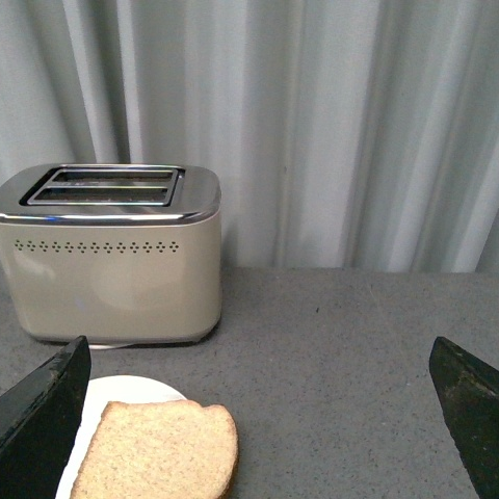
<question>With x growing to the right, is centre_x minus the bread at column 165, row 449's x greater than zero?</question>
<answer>Yes</answer>
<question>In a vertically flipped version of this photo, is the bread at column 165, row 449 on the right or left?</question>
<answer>Left</answer>
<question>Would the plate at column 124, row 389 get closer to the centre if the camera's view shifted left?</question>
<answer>Yes</answer>
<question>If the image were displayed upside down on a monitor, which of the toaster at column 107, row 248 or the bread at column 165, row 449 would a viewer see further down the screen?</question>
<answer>The toaster</answer>
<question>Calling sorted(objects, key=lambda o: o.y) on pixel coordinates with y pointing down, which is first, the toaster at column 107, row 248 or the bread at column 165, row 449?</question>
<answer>The toaster</answer>
